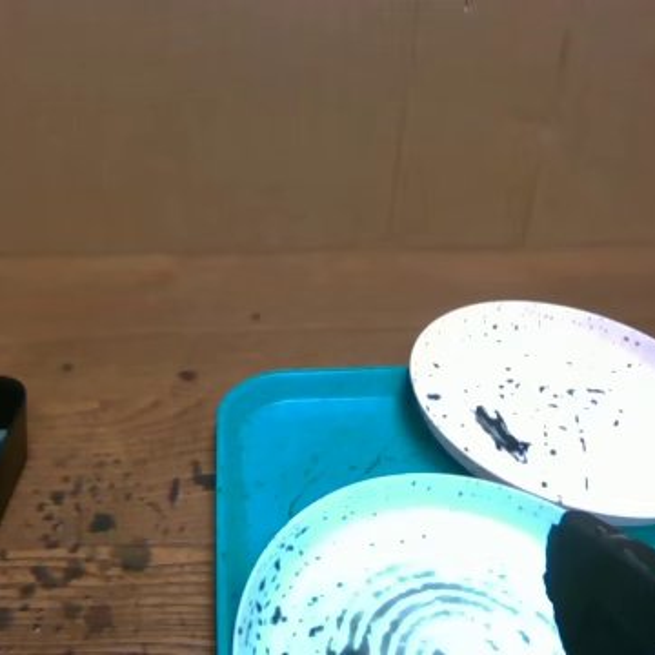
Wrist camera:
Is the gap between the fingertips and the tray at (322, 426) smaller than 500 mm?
Yes.
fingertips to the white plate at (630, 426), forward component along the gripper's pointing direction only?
Close to 22.1 cm.
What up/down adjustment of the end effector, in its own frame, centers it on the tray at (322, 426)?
It's 14.5 cm down.
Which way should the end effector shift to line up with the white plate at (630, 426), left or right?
Right!
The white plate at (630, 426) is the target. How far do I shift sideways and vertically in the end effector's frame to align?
Move 22.2 cm right and 13.6 cm down.
